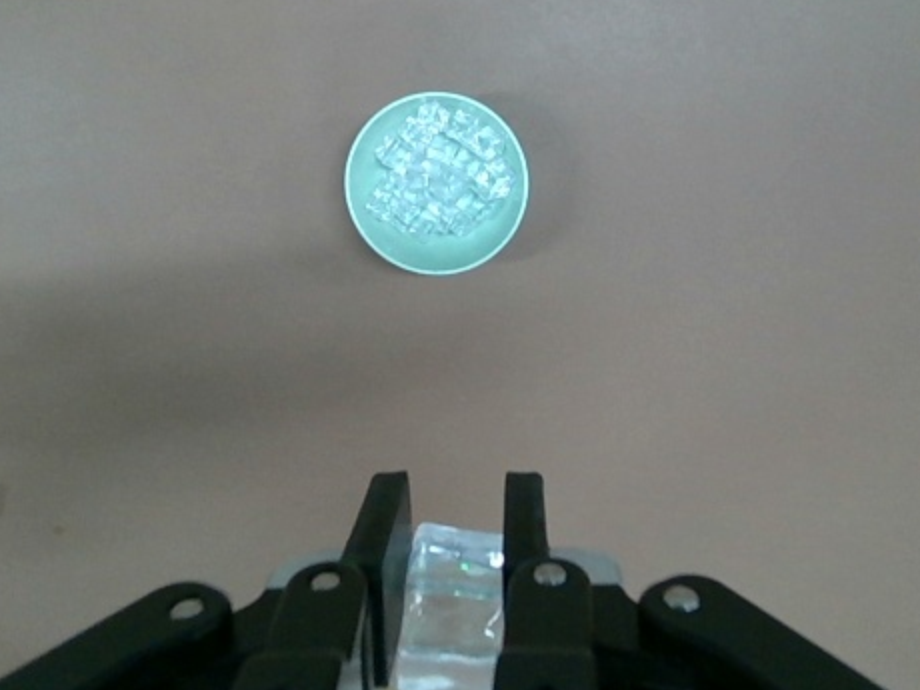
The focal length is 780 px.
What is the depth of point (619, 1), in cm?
59.9
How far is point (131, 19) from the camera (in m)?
0.599
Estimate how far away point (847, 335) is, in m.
0.643
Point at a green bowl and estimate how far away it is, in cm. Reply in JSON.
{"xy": [363, 211], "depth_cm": 58.5}
